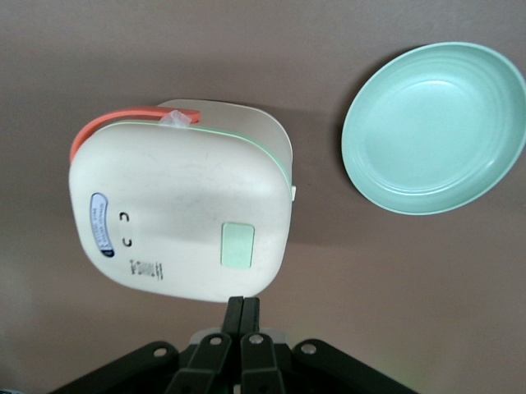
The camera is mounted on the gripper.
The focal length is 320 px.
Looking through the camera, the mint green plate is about 0.368 m away.
